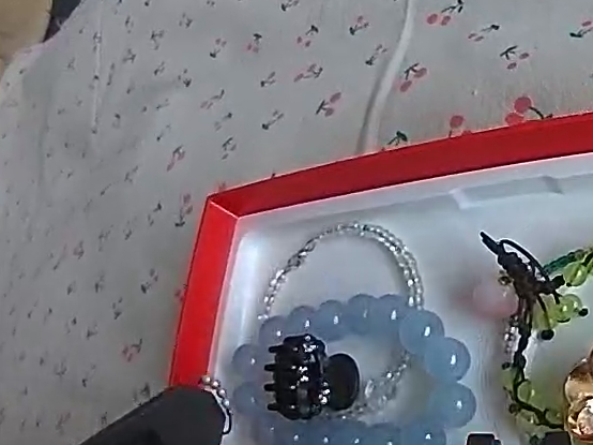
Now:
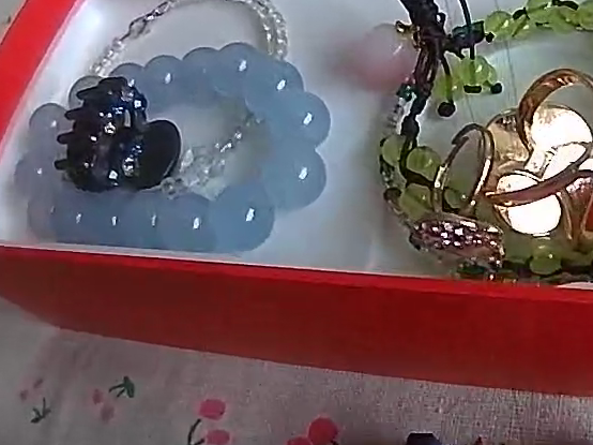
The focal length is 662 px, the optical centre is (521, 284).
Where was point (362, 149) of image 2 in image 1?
[490, 371]
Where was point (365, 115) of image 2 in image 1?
[489, 340]
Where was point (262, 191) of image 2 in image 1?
[434, 420]
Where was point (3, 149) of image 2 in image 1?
[212, 374]
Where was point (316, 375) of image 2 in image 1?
out of view
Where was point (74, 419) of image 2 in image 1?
out of view
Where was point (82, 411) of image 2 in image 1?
out of view
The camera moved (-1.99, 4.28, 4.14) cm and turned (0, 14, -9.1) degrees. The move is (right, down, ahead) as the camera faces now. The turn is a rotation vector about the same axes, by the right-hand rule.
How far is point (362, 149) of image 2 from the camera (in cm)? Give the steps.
Same point in image 1: (490, 371)
Lens distortion: too large to triangulate
Depth by eye ≈ 11.6 cm
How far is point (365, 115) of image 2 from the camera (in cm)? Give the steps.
Same point in image 1: (489, 340)
Lens distortion: too large to triangulate
Depth by eye ≈ 11.9 cm
